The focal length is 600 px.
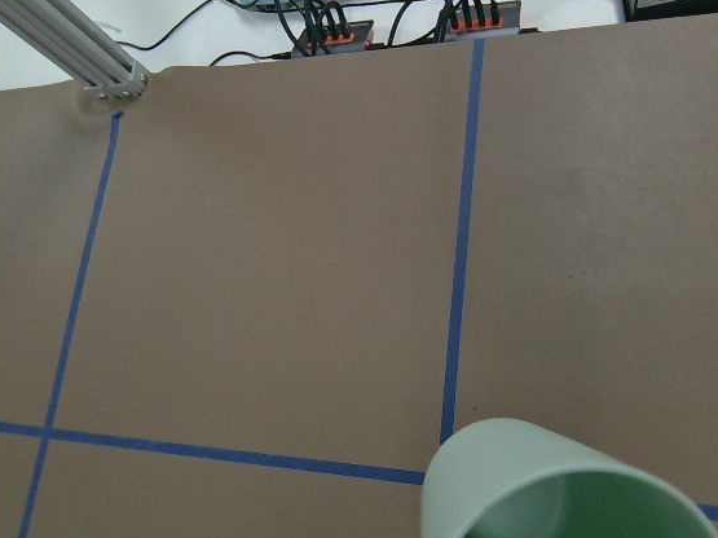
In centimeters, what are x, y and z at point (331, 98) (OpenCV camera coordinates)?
(-2.7, -17.1, 60.2)

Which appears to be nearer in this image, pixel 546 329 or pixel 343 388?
pixel 546 329

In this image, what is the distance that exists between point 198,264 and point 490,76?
333 millimetres

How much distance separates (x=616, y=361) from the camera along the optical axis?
17.61 inches

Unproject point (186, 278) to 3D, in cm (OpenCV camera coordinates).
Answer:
(-16.9, 1.0, 59.5)

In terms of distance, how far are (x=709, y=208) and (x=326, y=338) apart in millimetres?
329

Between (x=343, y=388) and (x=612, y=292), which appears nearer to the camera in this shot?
(x=612, y=292)

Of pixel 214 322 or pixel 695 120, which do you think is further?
pixel 214 322

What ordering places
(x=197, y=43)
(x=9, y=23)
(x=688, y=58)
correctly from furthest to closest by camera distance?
(x=197, y=43) > (x=9, y=23) > (x=688, y=58)

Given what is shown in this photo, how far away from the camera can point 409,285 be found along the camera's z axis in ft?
1.70

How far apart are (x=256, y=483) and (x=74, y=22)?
470mm

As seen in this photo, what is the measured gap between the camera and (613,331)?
1.488ft

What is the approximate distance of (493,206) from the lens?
0.51m

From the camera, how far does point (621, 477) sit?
0.645ft

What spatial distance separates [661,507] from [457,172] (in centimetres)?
38.4

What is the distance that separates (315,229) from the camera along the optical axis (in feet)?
1.85

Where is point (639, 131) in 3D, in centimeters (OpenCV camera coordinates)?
(23.5, -11.5, 49.2)

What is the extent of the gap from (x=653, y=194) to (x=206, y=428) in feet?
1.42

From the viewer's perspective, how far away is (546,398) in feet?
1.49

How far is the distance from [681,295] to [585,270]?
0.235ft

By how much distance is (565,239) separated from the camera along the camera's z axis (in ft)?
1.59

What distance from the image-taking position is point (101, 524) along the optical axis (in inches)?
21.50

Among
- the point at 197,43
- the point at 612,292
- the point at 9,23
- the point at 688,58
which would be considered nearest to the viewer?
the point at 612,292
